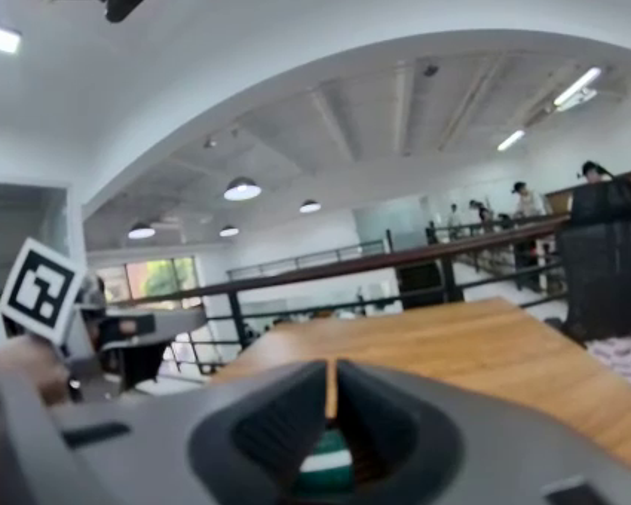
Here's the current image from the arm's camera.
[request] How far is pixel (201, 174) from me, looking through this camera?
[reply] It's 5.14 m away.
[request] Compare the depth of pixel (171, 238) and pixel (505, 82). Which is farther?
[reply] Pixel (171, 238) is deeper.
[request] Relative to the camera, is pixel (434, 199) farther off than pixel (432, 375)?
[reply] yes
